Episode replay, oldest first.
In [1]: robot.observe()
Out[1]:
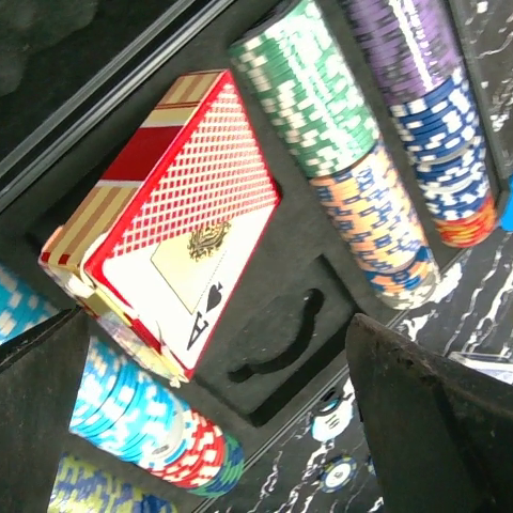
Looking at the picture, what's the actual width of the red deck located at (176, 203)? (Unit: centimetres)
My estimate is 6.3 cm.

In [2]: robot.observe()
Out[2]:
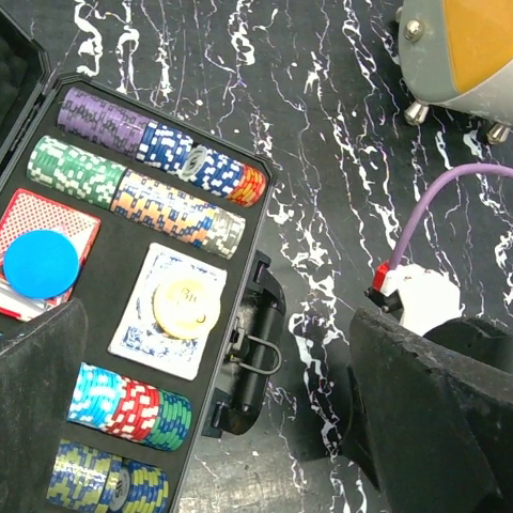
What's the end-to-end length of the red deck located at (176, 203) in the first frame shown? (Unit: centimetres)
9.0 cm.

